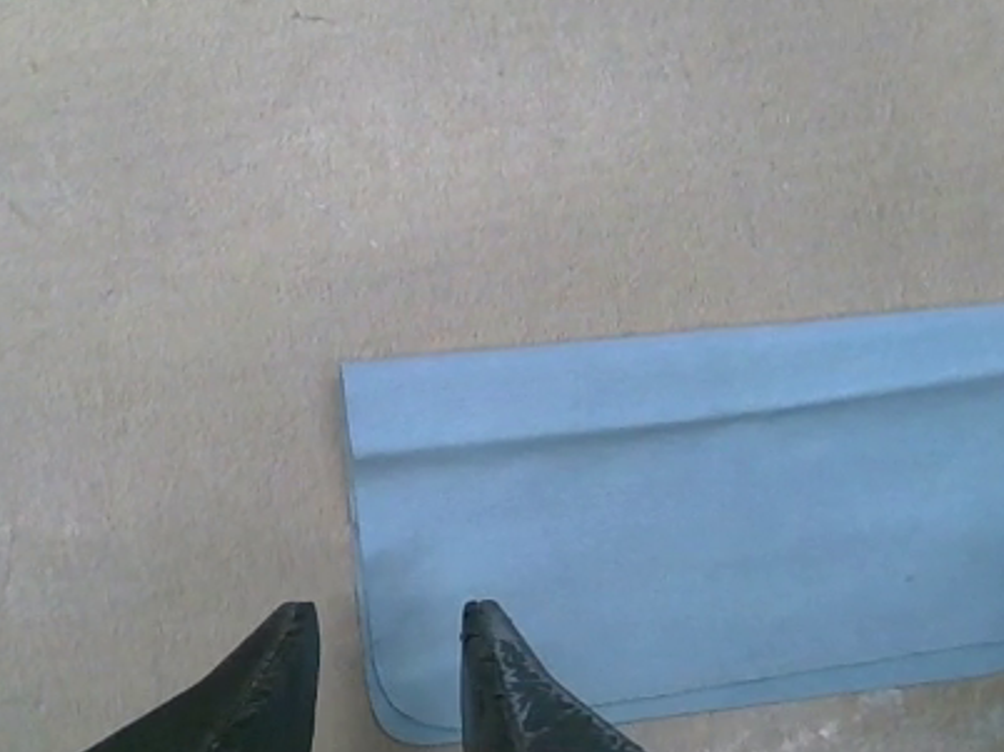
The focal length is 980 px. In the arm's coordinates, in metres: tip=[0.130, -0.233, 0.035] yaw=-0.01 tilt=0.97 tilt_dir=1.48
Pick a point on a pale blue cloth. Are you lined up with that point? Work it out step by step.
Pale blue cloth: pixel (743, 515)
Spot straight below the gripper: (378, 621)
Error right in the image ~ 0.067 m
Error up in the image ~ 0.019 m
Image right, in the arm's axes = (cos(yaw), sin(yaw)) = (cos(-0.01), sin(-0.01)) = (1.000, -0.010)
Image up, in the arm's axes = (-sin(yaw), cos(yaw)) = (0.010, 1.000)
Move = error right * image right + error up * image up = 0.067 * (1.000, -0.010) + 0.019 * (0.010, 1.000) = (0.067, 0.018) m
Goal = tip + move = (0.130, -0.233) + (0.067, 0.018) = (0.197, -0.215) m
Distance to move = sqrt(0.067**2 + 0.018**2) = 0.069 m
Lined up (within 0.02 m)? 0.069 >= 0.02, so no
